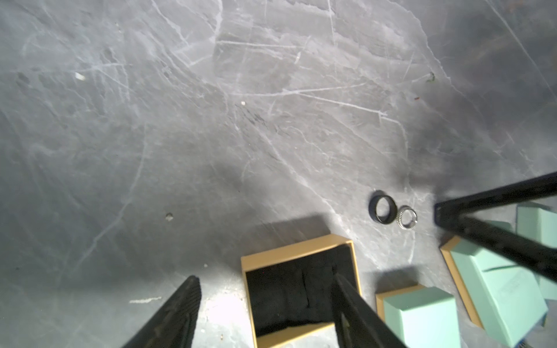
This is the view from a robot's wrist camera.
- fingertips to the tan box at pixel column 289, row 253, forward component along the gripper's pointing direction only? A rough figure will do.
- Looks like 4 centimetres.
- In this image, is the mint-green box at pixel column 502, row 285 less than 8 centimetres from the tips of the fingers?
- Nope.
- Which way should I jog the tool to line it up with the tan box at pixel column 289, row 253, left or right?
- Right, I think.
